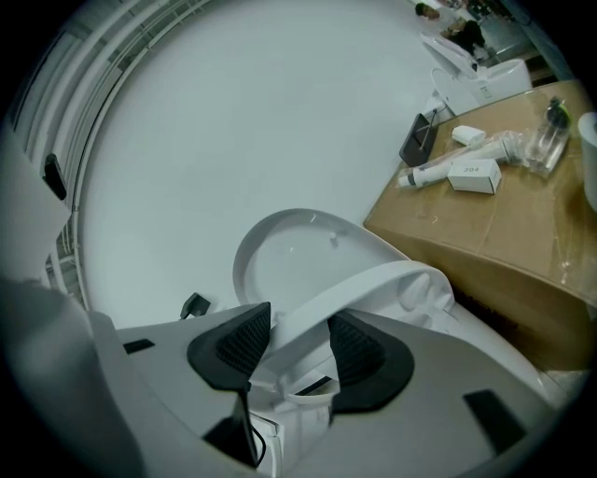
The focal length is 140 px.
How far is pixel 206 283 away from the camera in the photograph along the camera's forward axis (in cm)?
57.8

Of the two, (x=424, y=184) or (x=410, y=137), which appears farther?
(x=410, y=137)

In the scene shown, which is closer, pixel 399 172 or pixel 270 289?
pixel 270 289

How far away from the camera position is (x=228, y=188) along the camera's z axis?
50.5 cm

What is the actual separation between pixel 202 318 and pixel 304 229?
28.2cm

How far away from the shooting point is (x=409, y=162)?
0.41m

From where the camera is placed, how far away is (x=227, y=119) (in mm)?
443

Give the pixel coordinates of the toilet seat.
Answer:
(365, 288)

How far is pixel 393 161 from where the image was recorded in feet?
1.73

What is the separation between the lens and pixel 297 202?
53.8 cm

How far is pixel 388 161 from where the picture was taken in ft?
1.73

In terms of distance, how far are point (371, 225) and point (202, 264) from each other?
0.74 m

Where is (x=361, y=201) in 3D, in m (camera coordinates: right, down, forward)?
(0.263, -0.152, 0.555)

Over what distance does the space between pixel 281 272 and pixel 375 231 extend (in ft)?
1.23

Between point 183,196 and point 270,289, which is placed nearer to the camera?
point 270,289

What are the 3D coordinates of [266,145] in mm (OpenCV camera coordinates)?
(-129, -359, 483)

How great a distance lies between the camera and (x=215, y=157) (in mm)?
475

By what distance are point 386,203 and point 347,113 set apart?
1.392 feet
